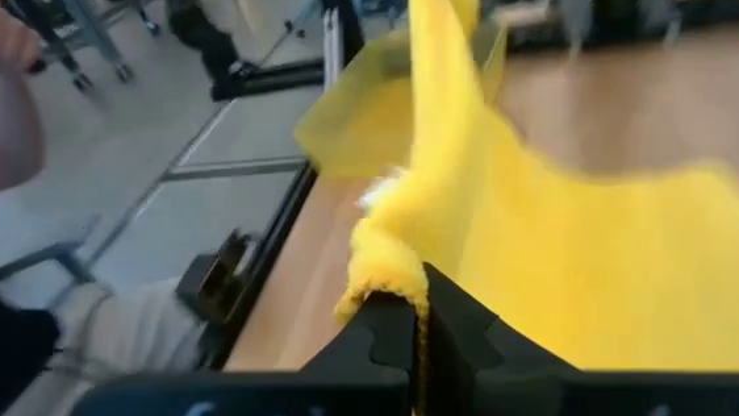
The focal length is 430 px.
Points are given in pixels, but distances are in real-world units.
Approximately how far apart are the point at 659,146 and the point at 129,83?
4245 millimetres

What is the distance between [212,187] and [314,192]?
1729 millimetres

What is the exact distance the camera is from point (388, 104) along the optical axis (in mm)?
582

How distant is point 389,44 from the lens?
60.2 cm

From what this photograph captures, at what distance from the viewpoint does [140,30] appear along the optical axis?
414.0 centimetres

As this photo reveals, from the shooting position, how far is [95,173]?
2.600 meters

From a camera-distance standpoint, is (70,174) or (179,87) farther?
(179,87)

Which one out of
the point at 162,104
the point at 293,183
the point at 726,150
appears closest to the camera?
the point at 726,150

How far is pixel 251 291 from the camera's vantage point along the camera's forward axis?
391mm

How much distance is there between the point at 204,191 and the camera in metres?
2.056

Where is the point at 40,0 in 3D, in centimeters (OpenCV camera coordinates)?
(-255.3, -160.4, 333.7)

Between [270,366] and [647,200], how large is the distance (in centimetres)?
33.2

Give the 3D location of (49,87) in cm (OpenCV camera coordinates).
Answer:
(-319.5, -120.0, 428.6)

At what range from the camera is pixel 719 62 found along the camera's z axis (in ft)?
1.472

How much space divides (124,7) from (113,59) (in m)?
0.747

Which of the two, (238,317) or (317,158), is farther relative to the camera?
(317,158)

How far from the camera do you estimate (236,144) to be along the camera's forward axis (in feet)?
7.732

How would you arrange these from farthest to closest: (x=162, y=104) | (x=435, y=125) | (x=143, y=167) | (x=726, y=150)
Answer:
(x=162, y=104)
(x=143, y=167)
(x=726, y=150)
(x=435, y=125)

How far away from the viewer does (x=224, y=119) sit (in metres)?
2.652

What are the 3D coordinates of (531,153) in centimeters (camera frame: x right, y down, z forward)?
(16.5, -5.5, 43.0)

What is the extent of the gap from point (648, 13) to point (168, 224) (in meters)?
1.921

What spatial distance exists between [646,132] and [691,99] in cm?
6.9

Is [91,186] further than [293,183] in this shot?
Yes
